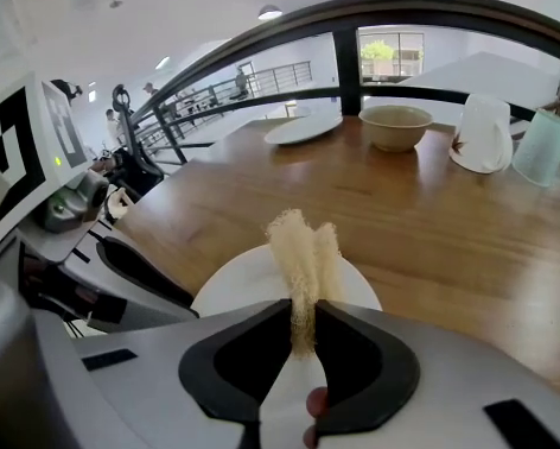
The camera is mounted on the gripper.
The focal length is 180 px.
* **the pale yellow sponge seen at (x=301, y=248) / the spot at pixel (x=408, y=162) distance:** 0.213 m.
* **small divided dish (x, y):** Not visible.
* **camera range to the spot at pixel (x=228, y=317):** 0.085 m.
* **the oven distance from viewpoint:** Not in view.
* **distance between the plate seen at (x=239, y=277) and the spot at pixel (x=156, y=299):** 0.068 m.
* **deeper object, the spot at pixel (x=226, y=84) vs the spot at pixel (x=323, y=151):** The spot at pixel (x=226, y=84).
